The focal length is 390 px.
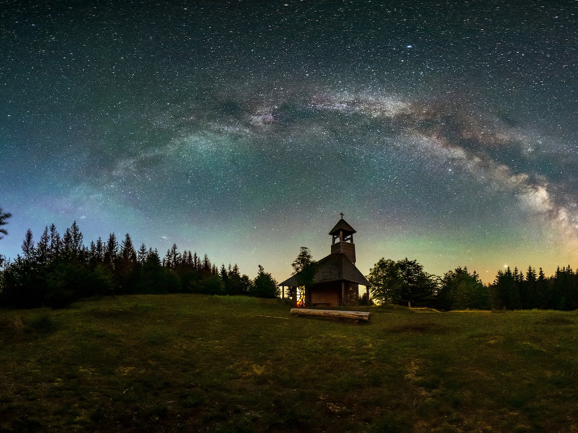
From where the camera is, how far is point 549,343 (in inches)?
638

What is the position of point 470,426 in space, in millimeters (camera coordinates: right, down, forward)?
(4871, 5648, 9917)

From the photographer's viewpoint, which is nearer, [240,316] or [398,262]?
[240,316]

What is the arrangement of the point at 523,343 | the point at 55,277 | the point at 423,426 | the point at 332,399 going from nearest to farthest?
the point at 423,426 < the point at 332,399 < the point at 523,343 < the point at 55,277

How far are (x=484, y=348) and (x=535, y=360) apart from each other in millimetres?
2298

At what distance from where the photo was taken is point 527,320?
2189cm

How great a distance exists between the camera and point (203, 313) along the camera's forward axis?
91.5 feet

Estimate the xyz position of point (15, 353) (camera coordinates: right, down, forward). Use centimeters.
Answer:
(-965, 495, 1514)

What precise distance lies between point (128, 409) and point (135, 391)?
1298 mm

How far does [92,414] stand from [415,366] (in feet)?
35.5

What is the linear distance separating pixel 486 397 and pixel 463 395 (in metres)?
0.69

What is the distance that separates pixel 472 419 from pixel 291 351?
28.2ft

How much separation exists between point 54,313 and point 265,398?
63.9ft

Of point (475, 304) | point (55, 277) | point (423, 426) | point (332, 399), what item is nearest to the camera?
point (423, 426)

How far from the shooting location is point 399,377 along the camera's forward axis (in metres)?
13.7

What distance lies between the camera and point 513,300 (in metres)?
71.6

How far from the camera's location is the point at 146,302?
33.6 metres

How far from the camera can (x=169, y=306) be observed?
3121 centimetres

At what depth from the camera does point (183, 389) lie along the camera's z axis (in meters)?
12.7

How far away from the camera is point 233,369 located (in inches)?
582

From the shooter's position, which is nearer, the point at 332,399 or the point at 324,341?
the point at 332,399

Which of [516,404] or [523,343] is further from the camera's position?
[523,343]

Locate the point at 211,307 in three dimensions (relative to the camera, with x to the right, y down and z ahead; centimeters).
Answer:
(-616, 751, 3265)
